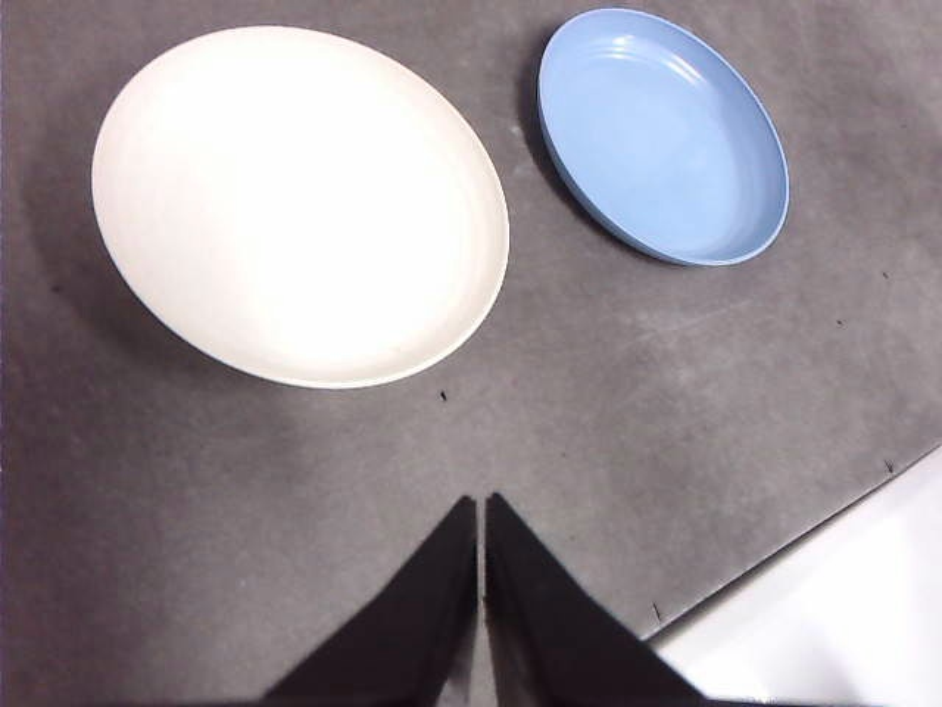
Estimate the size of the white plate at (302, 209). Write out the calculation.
True size: about 19.9 cm
Edge pixels: (109, 111), (492, 303)
Apparent size = sqrt((492 - 109)^2 + (303 - 111)^2) = 428 px
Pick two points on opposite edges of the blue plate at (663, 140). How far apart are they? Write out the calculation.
True size: about 20.2 cm
Edge pixels: (555, 33), (767, 245)
Apparent size = sqrt((767 - 555)^2 + (245 - 33)^2) = 300 px
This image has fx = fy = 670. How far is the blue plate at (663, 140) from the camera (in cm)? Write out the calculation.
Distance from the camera = focal length * true size / apparent size = 670 * 20.2 / 300 = 45.1 cm
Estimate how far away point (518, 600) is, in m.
0.09
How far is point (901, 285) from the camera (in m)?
0.54
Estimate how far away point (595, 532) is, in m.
0.36
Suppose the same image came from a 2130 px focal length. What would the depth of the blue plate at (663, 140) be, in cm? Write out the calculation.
Distance from the camera = focal length * true size / apparent size = 2130 * 20.2 / 300 = 143.4 cm
